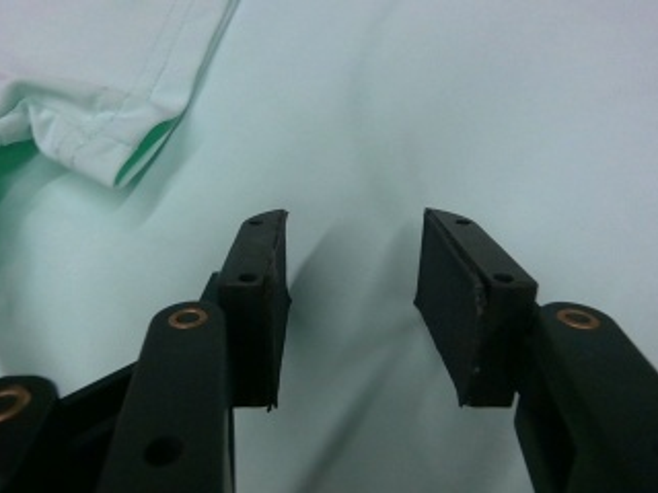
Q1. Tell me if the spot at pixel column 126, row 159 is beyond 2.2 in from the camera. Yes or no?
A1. Yes

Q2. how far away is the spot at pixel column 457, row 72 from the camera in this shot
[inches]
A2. Roughly 4.9 in

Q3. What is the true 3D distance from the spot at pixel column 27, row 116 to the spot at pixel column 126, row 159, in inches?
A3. Roughly 1.3 in

